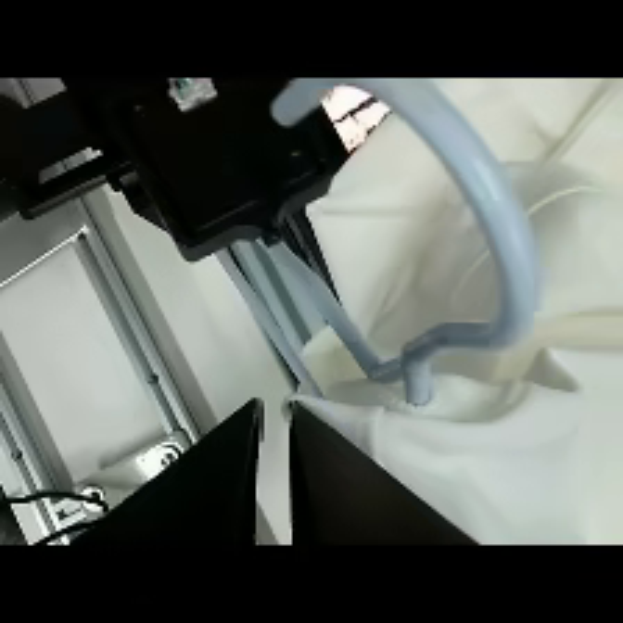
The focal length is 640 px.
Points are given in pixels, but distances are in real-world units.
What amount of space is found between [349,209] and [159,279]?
154 mm

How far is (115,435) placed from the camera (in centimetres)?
50.6

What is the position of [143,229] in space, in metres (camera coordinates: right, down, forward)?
(-0.099, -0.091, 0.494)

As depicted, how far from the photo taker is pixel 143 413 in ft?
1.630

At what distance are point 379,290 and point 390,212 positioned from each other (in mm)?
54

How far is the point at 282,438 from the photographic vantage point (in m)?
0.470

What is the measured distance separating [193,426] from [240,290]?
11.0 centimetres

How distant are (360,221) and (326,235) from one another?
2.5 centimetres

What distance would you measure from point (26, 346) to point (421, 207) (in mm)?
335

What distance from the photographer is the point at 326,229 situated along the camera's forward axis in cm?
44.9

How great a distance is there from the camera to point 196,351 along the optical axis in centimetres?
48.7

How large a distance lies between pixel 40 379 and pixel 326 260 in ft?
0.850

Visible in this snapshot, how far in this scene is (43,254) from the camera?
51.5 cm

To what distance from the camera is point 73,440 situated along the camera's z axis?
20.52 inches

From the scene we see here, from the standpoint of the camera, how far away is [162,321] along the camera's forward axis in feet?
1.620

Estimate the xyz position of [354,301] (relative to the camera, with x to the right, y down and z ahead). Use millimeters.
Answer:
(60, -32, 452)

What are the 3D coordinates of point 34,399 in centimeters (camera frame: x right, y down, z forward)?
(-19.6, 4.4, 53.2)

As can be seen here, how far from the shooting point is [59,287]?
0.518 m
